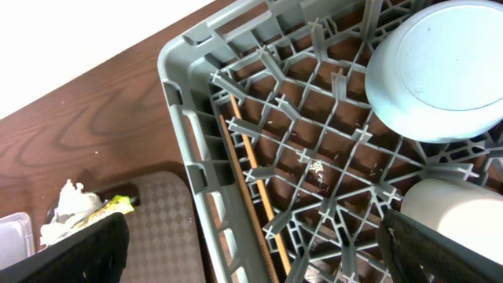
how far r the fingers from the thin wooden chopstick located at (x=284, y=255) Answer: 219 mm.
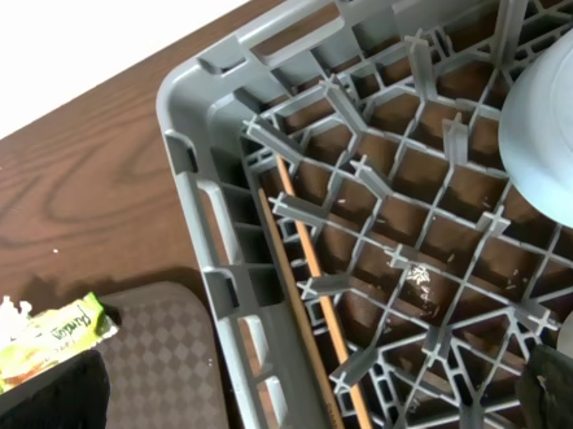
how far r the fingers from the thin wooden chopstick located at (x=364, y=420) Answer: 219 mm.
